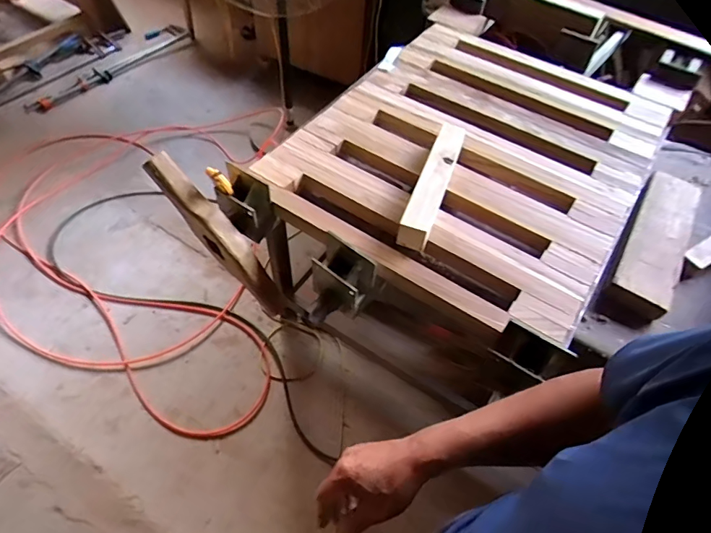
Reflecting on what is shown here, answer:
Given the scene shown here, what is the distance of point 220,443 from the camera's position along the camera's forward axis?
151.1cm

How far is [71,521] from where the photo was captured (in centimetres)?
138.4

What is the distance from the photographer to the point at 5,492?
4.622 feet

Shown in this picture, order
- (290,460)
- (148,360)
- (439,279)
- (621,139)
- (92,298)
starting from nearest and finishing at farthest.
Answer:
(439,279) → (621,139) → (290,460) → (148,360) → (92,298)

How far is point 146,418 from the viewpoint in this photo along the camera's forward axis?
1.588m

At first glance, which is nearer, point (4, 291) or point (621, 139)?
point (621, 139)

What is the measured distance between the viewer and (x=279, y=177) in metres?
1.006

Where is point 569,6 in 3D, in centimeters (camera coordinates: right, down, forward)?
(66.2, -80.6, 140.7)

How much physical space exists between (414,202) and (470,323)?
282 mm

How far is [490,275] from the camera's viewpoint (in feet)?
2.864

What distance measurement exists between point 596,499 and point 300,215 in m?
0.746

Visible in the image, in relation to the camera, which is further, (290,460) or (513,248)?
(290,460)

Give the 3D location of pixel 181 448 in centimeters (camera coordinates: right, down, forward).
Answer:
(-58.1, 60.8, 151.0)

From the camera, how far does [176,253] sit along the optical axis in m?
2.195

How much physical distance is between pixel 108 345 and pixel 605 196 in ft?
5.749

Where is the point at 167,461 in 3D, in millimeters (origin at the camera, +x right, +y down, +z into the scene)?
(-617, 643, 1492)

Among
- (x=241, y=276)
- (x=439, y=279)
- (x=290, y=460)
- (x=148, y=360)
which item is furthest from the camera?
(x=148, y=360)

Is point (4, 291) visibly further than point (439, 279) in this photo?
Yes

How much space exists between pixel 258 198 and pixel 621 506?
835mm

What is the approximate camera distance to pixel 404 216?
932mm

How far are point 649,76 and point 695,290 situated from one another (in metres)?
0.639

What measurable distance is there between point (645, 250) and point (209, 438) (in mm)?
1383

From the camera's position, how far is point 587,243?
0.921 m
